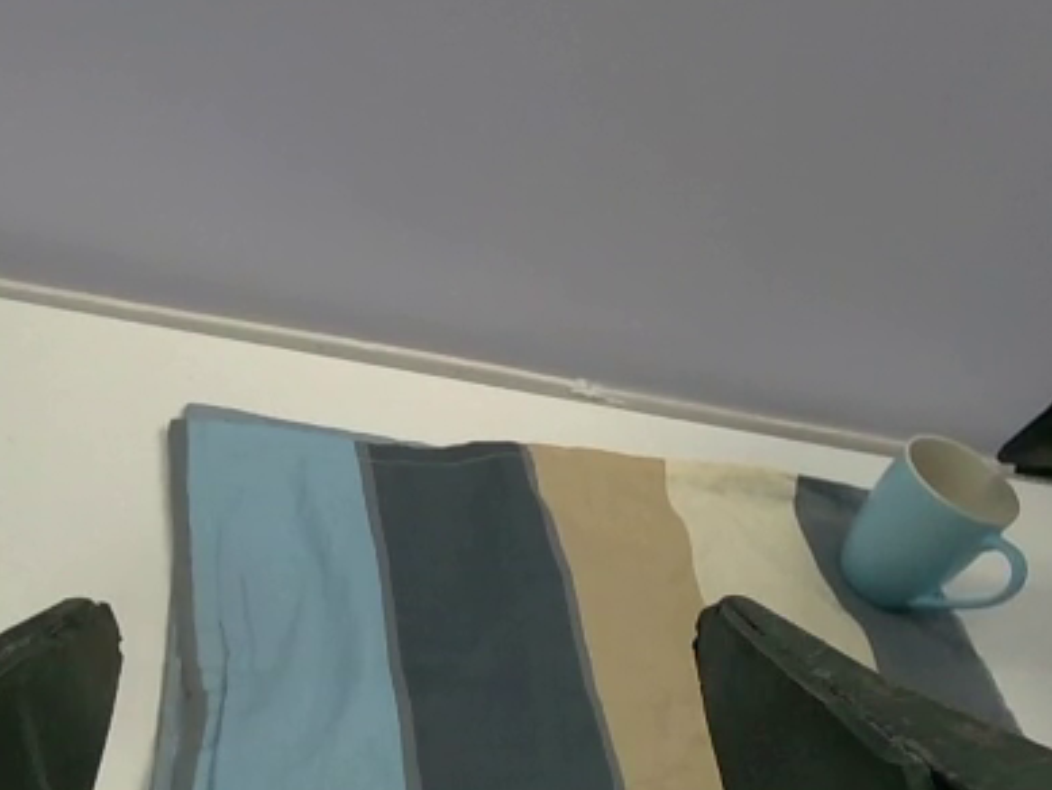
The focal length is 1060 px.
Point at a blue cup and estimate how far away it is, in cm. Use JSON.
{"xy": [942, 504], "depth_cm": 66.4}
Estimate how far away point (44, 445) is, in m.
0.604
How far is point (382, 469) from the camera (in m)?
0.666
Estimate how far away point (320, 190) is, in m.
0.695
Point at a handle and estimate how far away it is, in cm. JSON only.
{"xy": [991, 545], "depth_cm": 68.2}
